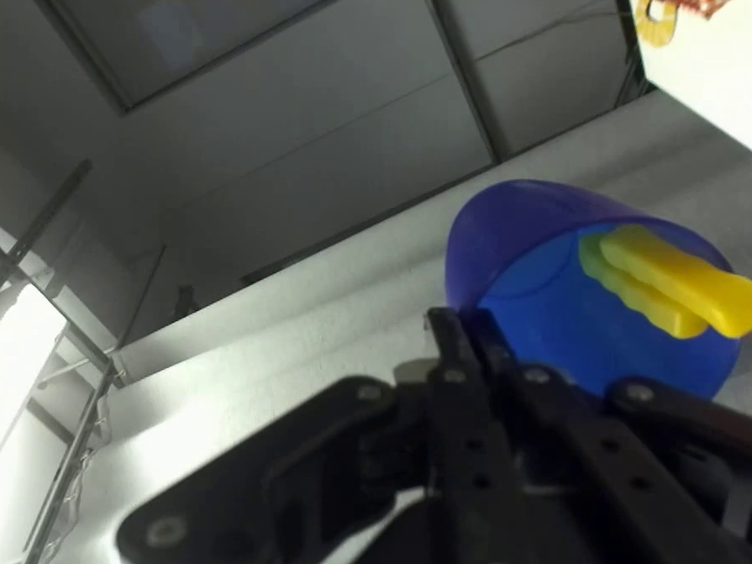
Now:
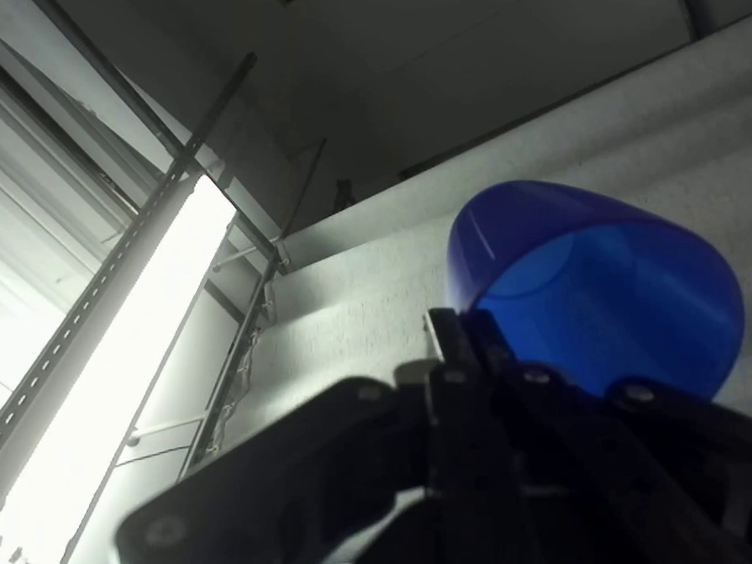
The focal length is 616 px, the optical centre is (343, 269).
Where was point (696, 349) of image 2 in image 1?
moved
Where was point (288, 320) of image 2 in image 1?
[124, 438]
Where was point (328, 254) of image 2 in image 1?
[170, 363]
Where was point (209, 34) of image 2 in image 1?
[40, 139]
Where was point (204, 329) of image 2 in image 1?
[24, 458]
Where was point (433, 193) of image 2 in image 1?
[278, 298]
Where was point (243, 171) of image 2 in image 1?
[74, 279]
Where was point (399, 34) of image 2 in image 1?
[238, 146]
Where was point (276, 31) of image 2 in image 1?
[114, 139]
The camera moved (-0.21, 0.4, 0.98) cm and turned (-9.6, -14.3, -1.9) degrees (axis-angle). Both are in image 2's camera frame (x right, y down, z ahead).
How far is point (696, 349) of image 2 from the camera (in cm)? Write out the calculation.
Same point in image 1: it moved, so can't triangulate
Estimated depth ≈ 17.0 cm
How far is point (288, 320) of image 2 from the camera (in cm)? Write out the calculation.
Same point in image 1: (124, 438)
Lens distortion: small
Corrected for the turn = (124, 438) rotated by (9.6, 14.3, 1.9) degrees = (287, 320)
Disparity in x = 287 - 288 = -1 px, too small to triangulate
Estimated depth ≈ 186.0 cm
